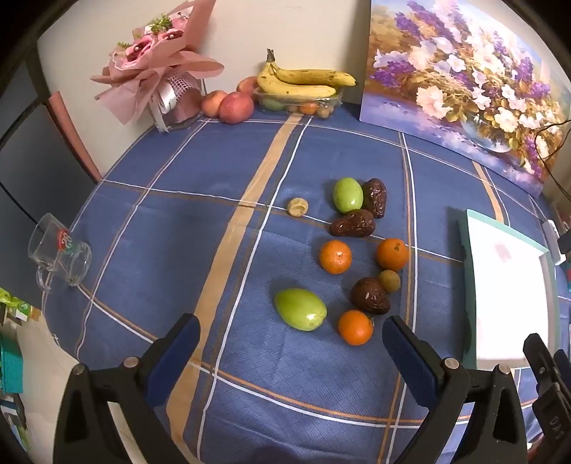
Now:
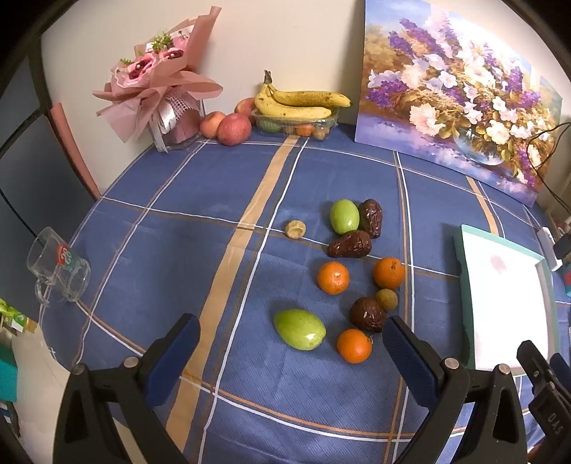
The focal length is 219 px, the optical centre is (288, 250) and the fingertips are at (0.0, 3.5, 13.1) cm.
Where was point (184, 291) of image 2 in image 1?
[184, 271]
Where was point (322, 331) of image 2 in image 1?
[323, 312]
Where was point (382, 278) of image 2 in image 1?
[385, 259]
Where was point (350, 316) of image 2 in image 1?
[352, 296]
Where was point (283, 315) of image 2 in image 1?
[283, 294]
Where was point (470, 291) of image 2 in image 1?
[474, 278]
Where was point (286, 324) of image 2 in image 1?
[286, 304]
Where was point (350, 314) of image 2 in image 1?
[352, 295]
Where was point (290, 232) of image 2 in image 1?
[292, 210]
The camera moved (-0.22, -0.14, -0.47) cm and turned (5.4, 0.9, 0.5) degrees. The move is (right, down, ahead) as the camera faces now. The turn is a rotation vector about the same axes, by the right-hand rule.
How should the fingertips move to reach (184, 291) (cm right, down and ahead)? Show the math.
In image 1: (184, 271)
Lens distortion: small
With the camera's turn undone = (184, 271) rotated by (-5.4, -0.9, -0.5) degrees = (179, 293)
Parallax in x = 179 - 184 = -5 px, too small to triangulate
Depth by eye ≈ 25.1 cm
Right of the camera ≈ -13.1 cm
Down from the camera ≈ 5.0 cm
From the fingertips = (right, down, depth) - fingertips = (-13.1, 5.0, 25.1) - (0.0, 3.5, 13.1) = (-13.1, 1.5, 12.0) cm
If I closed now, would that point be between the fingertips? no
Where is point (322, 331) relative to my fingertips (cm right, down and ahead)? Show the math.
In image 1: (323, 312)
Lens distortion: small
With the camera's turn undone = (323, 312) rotated by (-5.4, -0.9, -0.5) degrees = (321, 334)
Parallax in y = 334 - 331 = 3 px, too small to triangulate
Depth by eye ≈ 20.0 cm
Right of the camera ≈ 3.3 cm
Down from the camera ≈ 7.8 cm
From the fingertips = (right, down, depth) - fingertips = (3.3, 7.8, 20.0) - (0.0, 3.5, 13.1) = (3.3, 4.3, 6.9) cm
If I closed now, would that point be between the fingertips? no
